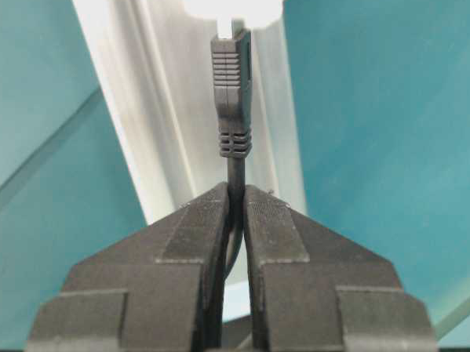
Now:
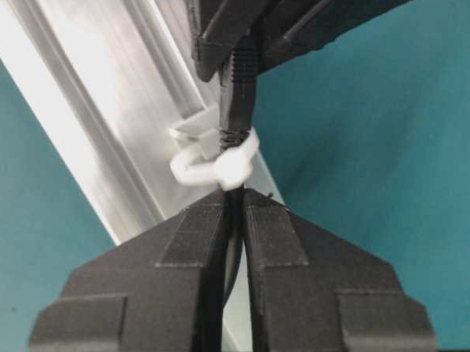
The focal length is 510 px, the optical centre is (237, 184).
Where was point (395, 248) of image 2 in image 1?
[373, 165]
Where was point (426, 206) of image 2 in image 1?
[417, 131]
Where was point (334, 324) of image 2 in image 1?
on the gripper
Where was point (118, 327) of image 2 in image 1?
on the gripper
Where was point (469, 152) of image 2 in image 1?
out of view
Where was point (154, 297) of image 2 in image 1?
on the gripper
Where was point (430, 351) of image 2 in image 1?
on the gripper
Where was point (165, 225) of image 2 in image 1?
on the gripper
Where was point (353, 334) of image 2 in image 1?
on the gripper
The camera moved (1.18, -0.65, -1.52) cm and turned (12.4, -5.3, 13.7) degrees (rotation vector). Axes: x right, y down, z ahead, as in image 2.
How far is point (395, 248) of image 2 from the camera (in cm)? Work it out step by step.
In image 1: (373, 165)
Lens distortion: small
Without the rotation = (373, 165) rotated by (-12.4, 5.3, -13.7) degrees = (431, 237)
Disparity in x = 431 - 395 = 36 px
Pixels from centre = 431 - 237 = 194 px
Depth = (focal length · move right - pixels from centre · move ahead) / disparity = (510 · 1.18 - 194 · (-1.52)) / 36 = (601.8 - (-294.88)) / 36 = 896.68 / 36 = 24.9 cm
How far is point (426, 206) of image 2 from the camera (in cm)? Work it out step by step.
In image 1: (417, 131)
Lens distortion: small
Without the rotation = (417, 131) rotated by (-12.4, 5.3, -13.7) degrees = (465, 193)
Disparity in x = 465 - 426 = 39 px
Pixels from centre = 465 - 237 = 228 px
Depth = (focal length · move right - pixels from centre · move ahead) / disparity = (510 · 1.18 - 228 · (-1.52)) / 39 = (601.8 - (-346.56)) / 39 = 948.36 / 39 = 24.3 cm
